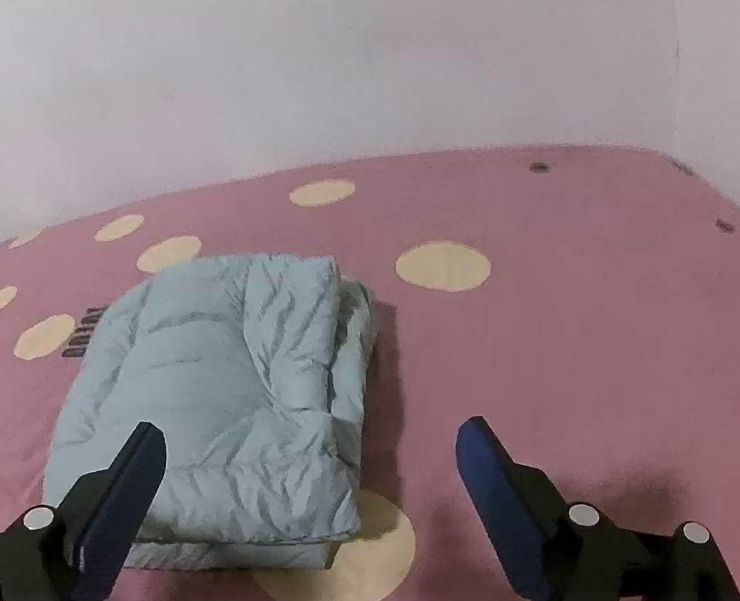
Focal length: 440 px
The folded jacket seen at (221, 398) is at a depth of 26.6 cm.
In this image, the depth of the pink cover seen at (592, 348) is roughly 36.7 cm.
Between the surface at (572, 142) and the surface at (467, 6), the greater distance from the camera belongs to the surface at (572, 142).
